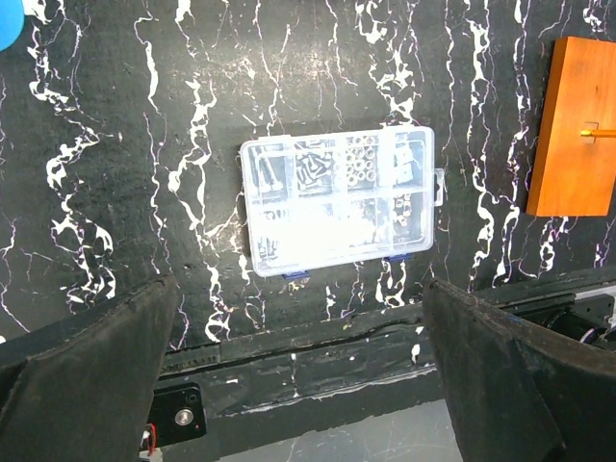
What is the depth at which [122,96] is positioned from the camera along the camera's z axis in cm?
38.4

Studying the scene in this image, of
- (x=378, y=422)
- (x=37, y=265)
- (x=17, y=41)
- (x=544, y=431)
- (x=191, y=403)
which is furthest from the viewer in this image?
(x=378, y=422)

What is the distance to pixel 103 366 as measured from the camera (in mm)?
97

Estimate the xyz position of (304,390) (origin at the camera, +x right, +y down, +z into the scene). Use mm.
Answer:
(-4, 199, 518)

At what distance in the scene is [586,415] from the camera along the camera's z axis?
0.212 ft

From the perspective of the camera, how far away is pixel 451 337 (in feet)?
0.40

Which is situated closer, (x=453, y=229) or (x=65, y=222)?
(x=65, y=222)

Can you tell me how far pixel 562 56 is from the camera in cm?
48.7

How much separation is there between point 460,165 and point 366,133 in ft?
0.49

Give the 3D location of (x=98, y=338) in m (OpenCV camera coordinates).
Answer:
(-0.048, 0.025, 0.094)

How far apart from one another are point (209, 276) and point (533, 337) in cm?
39.1

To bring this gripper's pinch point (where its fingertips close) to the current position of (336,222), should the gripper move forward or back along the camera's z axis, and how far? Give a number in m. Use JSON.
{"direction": "forward", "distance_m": 0.287}

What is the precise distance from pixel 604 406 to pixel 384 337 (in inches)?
19.28

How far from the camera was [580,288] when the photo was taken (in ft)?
2.00

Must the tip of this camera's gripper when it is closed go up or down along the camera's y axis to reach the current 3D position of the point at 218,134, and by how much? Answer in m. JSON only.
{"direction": "up", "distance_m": 0.116}

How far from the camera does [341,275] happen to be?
19.42 inches

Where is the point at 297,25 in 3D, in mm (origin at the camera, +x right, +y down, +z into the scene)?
(-10, -203, 412)

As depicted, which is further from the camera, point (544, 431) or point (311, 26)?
point (311, 26)

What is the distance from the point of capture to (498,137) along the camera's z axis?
0.51m

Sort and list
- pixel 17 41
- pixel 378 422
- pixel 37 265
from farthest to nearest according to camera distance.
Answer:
pixel 378 422, pixel 37 265, pixel 17 41

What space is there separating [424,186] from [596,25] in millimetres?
308

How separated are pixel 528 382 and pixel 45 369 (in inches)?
3.62

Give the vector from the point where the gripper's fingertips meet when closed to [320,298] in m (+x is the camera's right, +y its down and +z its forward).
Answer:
(0.018, 0.061, 0.343)

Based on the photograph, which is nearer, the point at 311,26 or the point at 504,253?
the point at 311,26

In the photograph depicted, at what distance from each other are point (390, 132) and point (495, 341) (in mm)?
358

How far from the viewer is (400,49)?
0.45 m

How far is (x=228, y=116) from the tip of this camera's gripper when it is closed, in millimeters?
306
